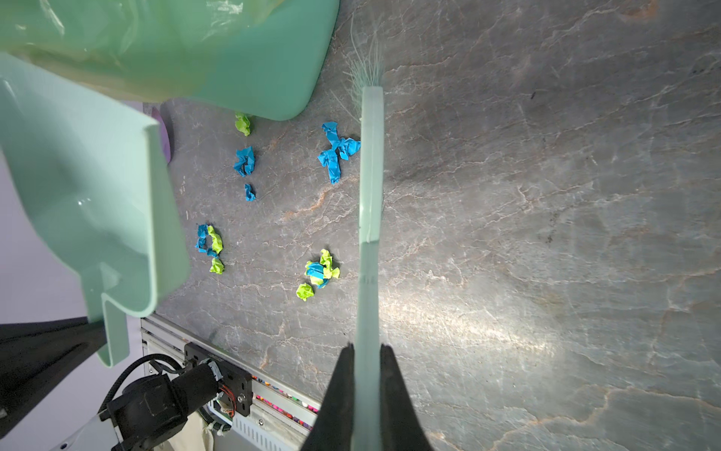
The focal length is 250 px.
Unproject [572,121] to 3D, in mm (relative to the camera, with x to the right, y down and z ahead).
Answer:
(166, -72, 202)

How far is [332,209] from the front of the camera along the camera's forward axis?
32.4cm

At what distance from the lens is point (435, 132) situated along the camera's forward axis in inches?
10.03

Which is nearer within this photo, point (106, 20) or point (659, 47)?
point (106, 20)

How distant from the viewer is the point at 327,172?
32.3cm

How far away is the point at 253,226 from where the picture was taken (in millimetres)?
402

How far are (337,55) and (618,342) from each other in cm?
37.4

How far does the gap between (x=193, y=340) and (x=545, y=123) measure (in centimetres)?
66.9

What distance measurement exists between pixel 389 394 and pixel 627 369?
0.798 feet

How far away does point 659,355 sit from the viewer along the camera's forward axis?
18.7 centimetres

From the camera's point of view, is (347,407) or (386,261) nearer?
(347,407)

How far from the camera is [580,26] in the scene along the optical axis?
196 millimetres

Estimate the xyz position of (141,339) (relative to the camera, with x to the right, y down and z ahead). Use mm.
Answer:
(-575, 294, 650)

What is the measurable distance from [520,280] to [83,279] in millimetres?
348

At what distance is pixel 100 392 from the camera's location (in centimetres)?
59.2

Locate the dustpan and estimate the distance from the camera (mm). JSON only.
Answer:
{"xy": [89, 195], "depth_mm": 201}

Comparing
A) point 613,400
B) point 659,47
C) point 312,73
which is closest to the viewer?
point 659,47

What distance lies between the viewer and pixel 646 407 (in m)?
0.19
